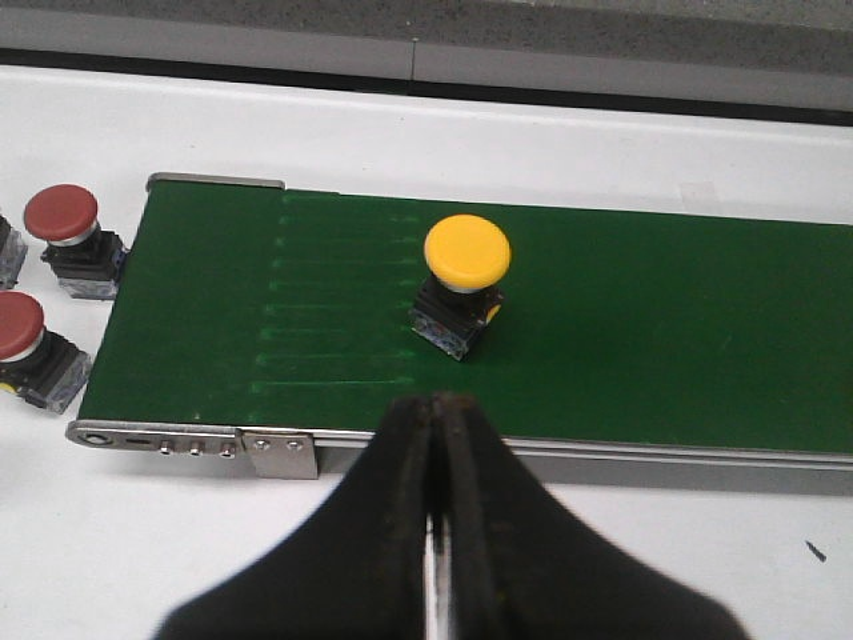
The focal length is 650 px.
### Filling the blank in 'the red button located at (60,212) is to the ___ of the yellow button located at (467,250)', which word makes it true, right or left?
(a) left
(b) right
a

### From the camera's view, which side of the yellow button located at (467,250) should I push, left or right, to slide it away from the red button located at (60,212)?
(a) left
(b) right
a

